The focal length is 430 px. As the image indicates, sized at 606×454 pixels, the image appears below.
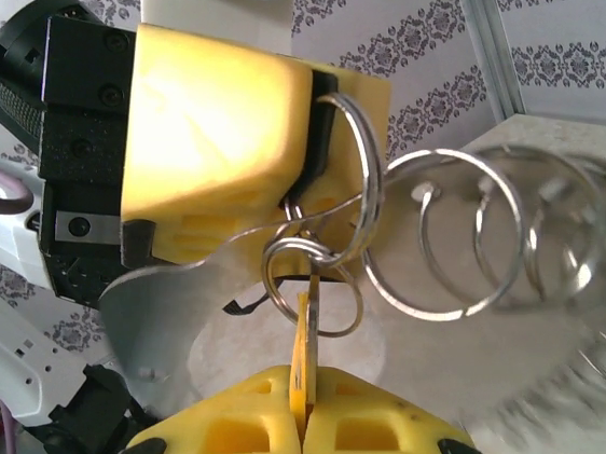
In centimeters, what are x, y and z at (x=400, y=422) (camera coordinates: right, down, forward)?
(1.6, 3.2, 6.8)

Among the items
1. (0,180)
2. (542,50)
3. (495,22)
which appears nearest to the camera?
(0,180)

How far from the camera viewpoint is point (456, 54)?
751mm

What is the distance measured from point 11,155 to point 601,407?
2.504ft

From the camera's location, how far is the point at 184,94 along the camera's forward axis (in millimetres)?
65

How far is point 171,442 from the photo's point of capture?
0.063 m

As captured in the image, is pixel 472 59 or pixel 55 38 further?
pixel 472 59

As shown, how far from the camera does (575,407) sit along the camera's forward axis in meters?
0.322

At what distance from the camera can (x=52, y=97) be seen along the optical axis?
0.113m

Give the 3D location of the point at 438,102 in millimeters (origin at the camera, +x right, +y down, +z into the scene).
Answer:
(246, -226, 774)

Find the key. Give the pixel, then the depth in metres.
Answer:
[304,341], 0.080 metres

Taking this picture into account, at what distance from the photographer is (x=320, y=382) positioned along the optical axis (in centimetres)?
8.3

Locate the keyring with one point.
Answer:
[369, 162]

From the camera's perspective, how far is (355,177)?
6.3cm

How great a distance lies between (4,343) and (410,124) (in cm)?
67.7

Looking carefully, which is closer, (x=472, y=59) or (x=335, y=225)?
(x=335, y=225)

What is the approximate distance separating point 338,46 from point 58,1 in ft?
1.865

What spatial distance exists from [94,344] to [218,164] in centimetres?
80.5

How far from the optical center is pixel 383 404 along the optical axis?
0.073 meters
